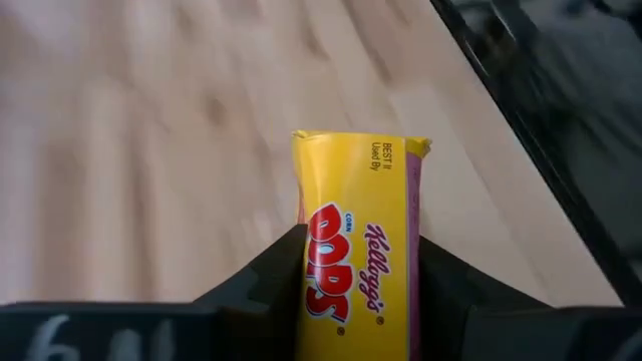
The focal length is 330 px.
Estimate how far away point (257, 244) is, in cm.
25.8
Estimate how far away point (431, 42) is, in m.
0.357
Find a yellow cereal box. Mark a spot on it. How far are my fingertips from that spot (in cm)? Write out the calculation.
Where the fingertips would meet: at (353, 239), depth: about 11.0 cm
Yellow cereal box: at (357, 168), depth: about 8.4 cm
Forward = object depth - fingertip depth = 8.4 - 11.0 = -2.6 cm
Right of the fingertips: about -0.1 cm
Down from the fingertips: about -2.3 cm
Total distance = sqrt(forward^2 + right^2 + down^2) = sqrt((-2.6)^2 + (-0.1)^2 + (-2.3)^2) = 3.5 cm
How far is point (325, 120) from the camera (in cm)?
31.0
